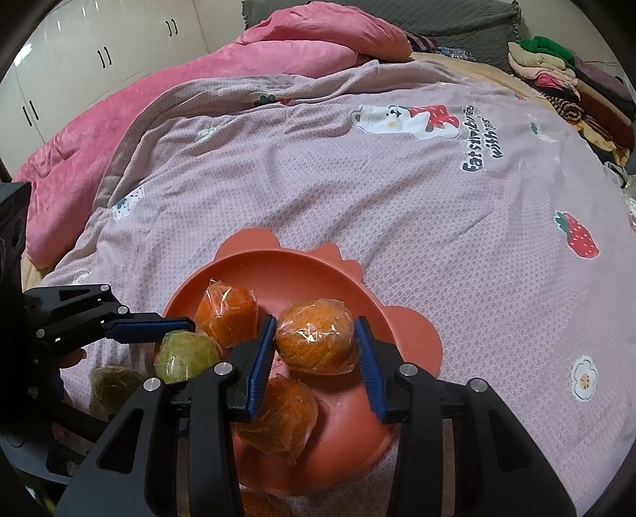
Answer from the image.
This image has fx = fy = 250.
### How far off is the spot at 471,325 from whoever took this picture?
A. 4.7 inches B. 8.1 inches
A

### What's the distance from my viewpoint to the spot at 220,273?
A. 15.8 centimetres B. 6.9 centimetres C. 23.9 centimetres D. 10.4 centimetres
A

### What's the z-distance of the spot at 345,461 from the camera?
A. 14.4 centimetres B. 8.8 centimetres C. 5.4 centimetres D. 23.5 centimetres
B

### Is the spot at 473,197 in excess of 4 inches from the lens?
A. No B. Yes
B

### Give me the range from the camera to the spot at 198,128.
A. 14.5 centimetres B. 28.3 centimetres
B

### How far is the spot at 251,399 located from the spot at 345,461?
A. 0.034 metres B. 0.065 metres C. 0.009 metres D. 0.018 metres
B

